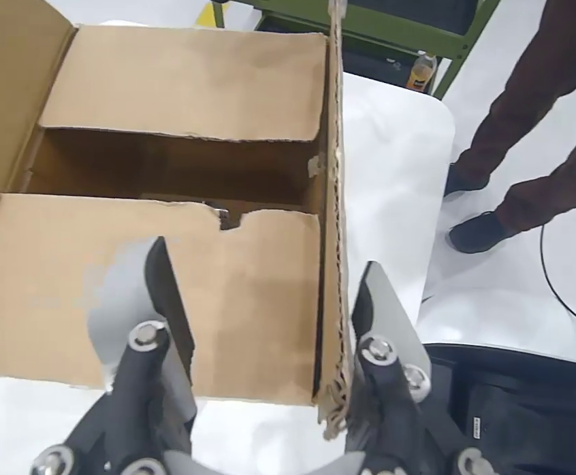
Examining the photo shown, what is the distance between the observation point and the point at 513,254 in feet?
3.560

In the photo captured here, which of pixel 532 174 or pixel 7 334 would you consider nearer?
pixel 7 334

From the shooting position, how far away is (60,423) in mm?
302

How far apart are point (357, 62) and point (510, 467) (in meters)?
1.252

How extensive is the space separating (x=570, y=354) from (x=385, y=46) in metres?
1.073

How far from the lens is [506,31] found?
1.532 meters

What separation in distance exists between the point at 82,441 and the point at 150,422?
0.019m

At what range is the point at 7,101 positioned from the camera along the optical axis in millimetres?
235

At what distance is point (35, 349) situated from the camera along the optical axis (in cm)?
18.3

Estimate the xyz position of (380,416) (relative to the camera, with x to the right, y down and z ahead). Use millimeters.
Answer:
(22, 42, 74)

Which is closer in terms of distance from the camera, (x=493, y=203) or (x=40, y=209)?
(x=40, y=209)

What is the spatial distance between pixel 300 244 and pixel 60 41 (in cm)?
29.8

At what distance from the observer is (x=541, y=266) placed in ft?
3.512

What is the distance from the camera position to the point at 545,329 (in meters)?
0.642

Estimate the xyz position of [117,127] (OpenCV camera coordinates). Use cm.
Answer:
(-13.9, -9.0, 26.3)

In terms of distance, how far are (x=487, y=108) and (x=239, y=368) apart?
1.514 m

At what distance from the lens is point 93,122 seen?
26.3cm

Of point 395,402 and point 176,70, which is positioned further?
point 176,70

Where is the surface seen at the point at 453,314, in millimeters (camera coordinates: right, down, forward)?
(347, 160, 684)

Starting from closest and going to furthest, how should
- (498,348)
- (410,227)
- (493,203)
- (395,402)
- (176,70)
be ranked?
(395,402) < (176,70) < (410,227) < (498,348) < (493,203)

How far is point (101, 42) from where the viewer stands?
29.6 cm

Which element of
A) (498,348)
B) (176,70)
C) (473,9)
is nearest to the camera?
(176,70)

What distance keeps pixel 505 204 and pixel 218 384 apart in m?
1.069
